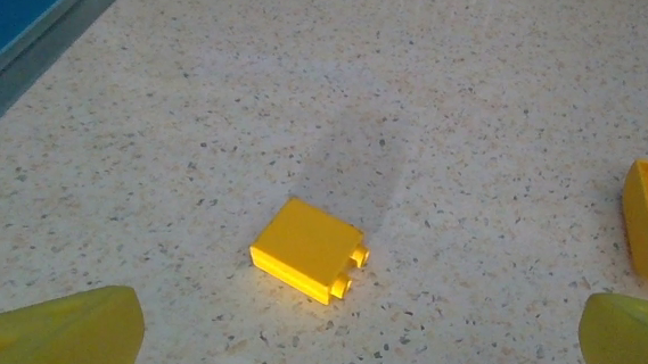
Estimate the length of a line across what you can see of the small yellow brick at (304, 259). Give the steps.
Physical size: about 3.4 cm
Endpoints: (290, 285), (330, 215)
Size in pixels = sqrt((330 - 290)^2 + (285 - 215)^2) = 81 px
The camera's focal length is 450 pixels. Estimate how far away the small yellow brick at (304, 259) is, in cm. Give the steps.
Depth = focal length * physical size / size in pixels = 450 * 3.4 / 81 = 18.9 cm
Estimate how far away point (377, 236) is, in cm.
20.9
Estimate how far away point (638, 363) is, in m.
0.075
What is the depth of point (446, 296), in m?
0.189
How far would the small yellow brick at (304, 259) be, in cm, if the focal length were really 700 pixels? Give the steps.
Depth = focal length * physical size / size in pixels = 700 * 3.4 / 81 = 29.4 cm
